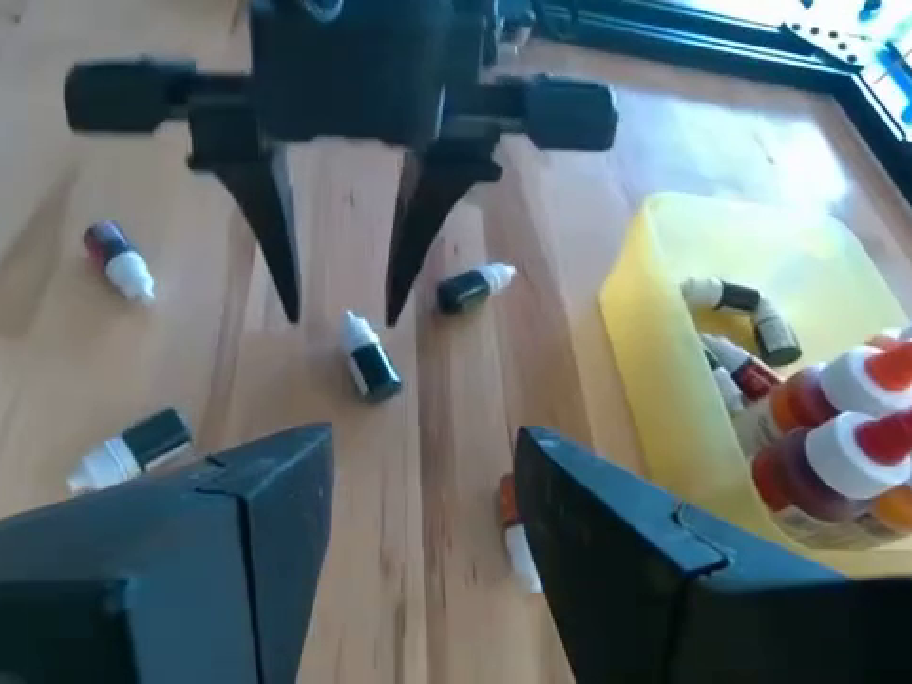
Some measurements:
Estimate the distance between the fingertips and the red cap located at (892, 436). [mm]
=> About 187 mm
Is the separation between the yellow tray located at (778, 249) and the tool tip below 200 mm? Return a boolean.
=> False
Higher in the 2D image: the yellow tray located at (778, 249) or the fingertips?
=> The yellow tray located at (778, 249)
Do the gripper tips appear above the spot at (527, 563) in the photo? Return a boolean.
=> True
